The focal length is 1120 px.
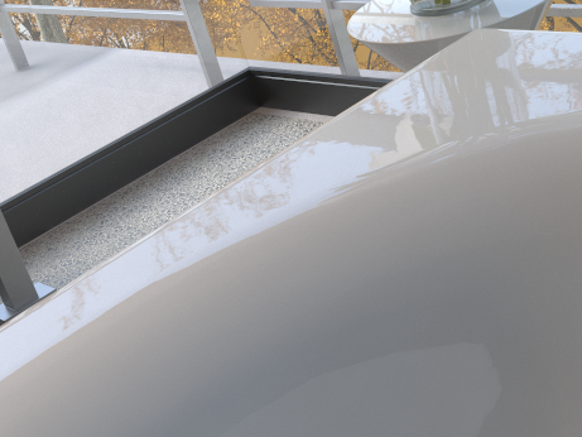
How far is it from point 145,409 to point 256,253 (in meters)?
0.17

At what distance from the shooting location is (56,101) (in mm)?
7562

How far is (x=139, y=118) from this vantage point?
7556 millimetres

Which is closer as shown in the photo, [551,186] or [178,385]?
[178,385]

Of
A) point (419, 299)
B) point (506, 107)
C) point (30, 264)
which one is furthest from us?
point (30, 264)

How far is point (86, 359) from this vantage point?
2.93 feet

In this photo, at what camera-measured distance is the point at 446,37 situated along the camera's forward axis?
140 cm

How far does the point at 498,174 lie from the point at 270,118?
69.2 inches

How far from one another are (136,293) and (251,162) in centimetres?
157

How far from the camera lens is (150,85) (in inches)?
300

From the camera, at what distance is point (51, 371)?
2.91ft

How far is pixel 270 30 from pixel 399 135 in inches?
2092

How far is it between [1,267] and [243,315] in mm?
1264

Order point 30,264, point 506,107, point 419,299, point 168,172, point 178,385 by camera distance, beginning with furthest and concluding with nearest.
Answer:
point 168,172 > point 30,264 > point 506,107 > point 419,299 > point 178,385

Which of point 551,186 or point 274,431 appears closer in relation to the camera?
point 274,431

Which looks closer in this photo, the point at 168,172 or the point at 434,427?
the point at 434,427

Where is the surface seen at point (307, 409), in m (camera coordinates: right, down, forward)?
(0.01, 0.16, 0.93)

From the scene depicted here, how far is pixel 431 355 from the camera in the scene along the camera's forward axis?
966mm

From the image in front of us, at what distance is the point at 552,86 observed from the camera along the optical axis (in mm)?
1091

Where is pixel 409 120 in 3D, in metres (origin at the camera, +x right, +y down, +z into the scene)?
(0.12, -0.10, 1.12)

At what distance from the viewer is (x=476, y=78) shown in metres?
1.17

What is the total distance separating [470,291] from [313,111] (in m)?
1.73

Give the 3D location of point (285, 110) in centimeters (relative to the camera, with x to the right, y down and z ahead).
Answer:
(-1, -26, 274)
